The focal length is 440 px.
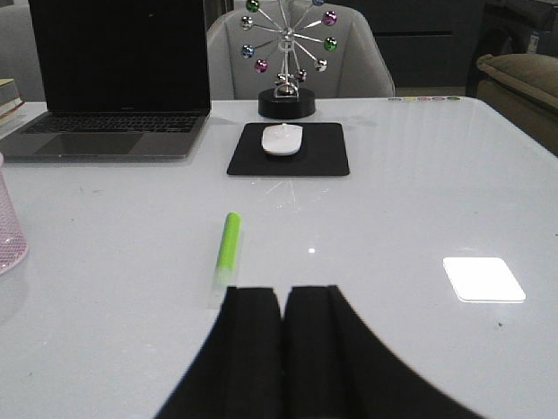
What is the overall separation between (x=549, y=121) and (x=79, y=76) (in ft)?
3.891

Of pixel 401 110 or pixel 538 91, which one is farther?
pixel 538 91

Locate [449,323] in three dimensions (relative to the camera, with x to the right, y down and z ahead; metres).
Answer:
(0.133, 0.089, 0.349)

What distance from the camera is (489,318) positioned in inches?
13.87

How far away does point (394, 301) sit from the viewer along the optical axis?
0.371 m

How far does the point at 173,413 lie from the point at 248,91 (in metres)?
1.028

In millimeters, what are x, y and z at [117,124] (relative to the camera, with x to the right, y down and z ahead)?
(-271, -143, 741)

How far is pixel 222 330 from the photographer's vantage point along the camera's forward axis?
3.73 inches

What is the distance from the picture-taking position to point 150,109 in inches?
31.69

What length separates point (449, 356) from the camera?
0.321 meters

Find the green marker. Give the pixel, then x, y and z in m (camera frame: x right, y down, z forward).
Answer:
(229, 246), at (-0.047, 0.035, 0.421)

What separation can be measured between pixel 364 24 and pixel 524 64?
72.8cm

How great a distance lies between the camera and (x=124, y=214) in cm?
50.2

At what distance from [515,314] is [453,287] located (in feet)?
0.163

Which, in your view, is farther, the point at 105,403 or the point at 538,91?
the point at 538,91

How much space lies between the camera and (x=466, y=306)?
365 mm

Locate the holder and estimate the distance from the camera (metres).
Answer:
[4, 215], 0.403 metres

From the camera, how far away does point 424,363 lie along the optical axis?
31.5 cm

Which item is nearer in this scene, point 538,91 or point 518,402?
point 518,402
